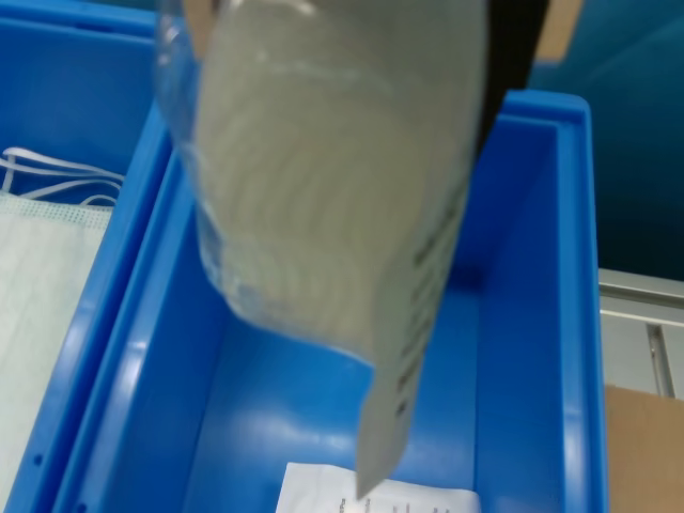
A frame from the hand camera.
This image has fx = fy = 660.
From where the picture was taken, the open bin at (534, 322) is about 25.7 cm away.
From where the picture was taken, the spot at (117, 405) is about 19.8 cm away.
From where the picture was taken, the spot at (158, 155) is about 24.1 cm away.
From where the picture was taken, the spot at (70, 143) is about 33.9 cm away.
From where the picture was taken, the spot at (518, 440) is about 25.5 cm away.
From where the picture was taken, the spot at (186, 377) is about 26.6 cm away.
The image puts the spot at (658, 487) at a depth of 33.0 cm.
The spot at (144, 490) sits 22.6 cm from the camera.
